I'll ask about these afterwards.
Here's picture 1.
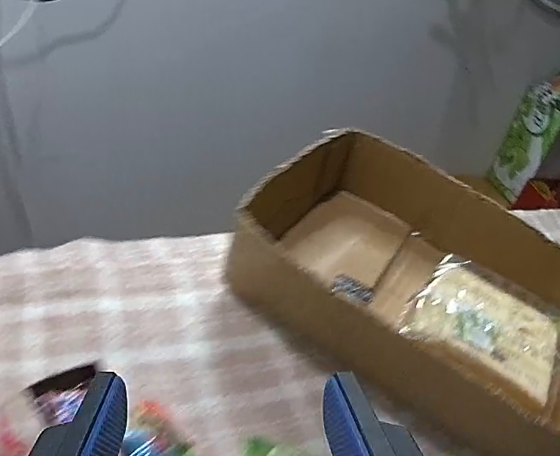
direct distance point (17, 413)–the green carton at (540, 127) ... 100.5 centimeters
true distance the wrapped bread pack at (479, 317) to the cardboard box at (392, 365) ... 7.8 centimeters
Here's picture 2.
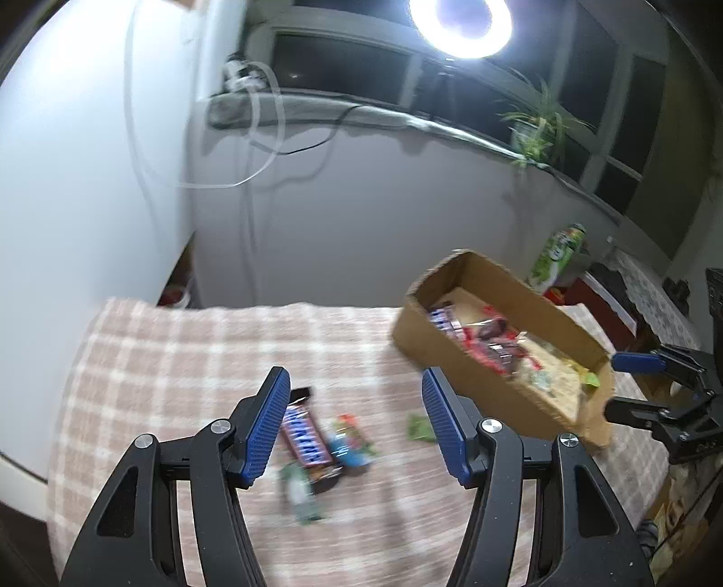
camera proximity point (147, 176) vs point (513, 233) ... point (147, 176)
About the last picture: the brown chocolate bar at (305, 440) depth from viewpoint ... 17.6 centimeters
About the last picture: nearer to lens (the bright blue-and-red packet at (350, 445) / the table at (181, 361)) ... the bright blue-and-red packet
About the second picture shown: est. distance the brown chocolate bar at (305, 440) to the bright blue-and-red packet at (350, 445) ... 3.2 centimeters
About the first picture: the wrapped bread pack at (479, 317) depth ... 28.9 centimeters
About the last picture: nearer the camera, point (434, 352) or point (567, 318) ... point (434, 352)
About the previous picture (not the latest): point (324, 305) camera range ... 25.9 centimeters
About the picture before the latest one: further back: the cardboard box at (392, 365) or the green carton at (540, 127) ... the green carton
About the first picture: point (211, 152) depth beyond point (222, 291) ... 45.3 centimeters
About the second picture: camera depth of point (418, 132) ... 52.9 centimeters
